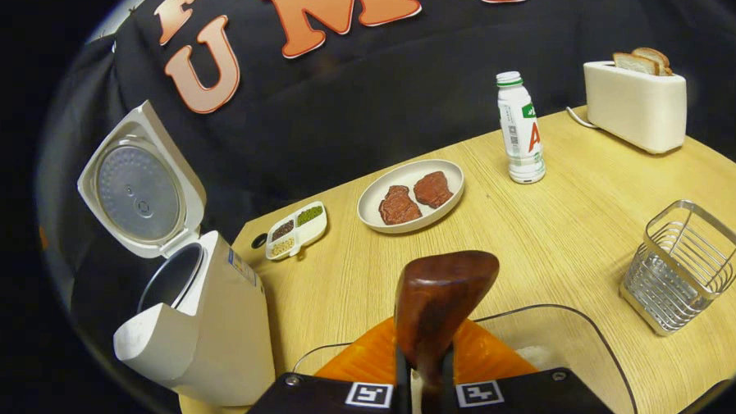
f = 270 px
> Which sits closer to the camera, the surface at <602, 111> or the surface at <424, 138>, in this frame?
surface at <602, 111>
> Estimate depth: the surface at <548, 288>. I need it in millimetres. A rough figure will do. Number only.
216
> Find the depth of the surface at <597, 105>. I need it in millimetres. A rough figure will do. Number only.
329
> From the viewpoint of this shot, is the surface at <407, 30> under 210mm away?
No.
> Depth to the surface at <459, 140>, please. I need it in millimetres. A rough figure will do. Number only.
670
